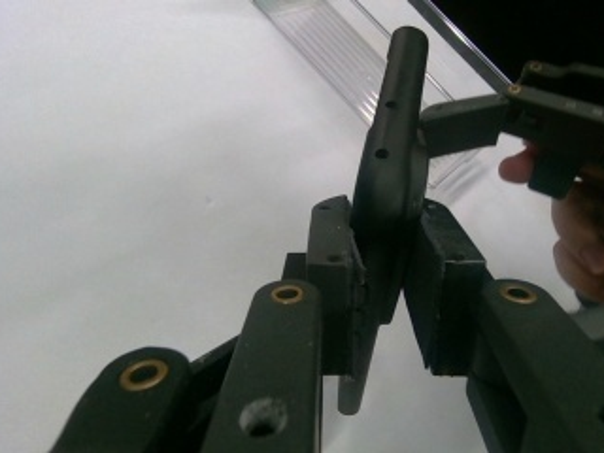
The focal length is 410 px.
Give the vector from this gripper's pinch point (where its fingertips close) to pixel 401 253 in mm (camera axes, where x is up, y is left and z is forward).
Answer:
(-4, -4, -19)

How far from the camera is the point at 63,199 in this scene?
23.2 cm

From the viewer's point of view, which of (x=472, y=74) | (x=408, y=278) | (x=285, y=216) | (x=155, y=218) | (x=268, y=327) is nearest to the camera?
(x=268, y=327)

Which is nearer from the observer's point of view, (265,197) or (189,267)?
(189,267)

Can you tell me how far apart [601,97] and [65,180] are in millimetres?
276

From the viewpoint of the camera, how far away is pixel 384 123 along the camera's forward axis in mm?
95

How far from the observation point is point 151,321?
21.7cm

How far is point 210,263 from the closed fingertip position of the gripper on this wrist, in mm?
153

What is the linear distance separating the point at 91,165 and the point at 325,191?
0.151 metres

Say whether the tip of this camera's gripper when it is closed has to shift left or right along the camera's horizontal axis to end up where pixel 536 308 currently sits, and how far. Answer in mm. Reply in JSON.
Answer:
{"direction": "right", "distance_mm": 18}

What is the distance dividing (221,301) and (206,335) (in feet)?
0.069

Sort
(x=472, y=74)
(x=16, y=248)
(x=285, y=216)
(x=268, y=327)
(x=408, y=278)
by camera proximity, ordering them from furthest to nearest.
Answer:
(x=472, y=74), (x=285, y=216), (x=16, y=248), (x=408, y=278), (x=268, y=327)

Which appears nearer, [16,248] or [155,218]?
[16,248]

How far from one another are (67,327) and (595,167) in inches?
10.17

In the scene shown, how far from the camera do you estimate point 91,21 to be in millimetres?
300

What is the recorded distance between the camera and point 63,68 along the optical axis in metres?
0.272

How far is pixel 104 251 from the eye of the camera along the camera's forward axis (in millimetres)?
226

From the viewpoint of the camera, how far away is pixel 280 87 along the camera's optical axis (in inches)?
13.39

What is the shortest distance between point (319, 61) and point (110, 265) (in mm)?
258

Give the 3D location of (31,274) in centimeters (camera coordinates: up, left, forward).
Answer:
(-2.3, 13.1, 20.9)

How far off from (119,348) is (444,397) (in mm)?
195

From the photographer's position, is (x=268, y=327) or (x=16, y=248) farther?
(x=16, y=248)

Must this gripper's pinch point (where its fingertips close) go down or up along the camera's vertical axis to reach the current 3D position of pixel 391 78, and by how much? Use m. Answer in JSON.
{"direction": "up", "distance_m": 0.041}

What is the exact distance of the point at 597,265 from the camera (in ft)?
0.591

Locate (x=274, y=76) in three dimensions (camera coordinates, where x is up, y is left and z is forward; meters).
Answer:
(0.125, 0.022, 0.344)

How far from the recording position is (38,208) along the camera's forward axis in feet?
0.739

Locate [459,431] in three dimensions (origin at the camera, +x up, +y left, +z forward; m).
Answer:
(-0.129, -0.099, 0.250)
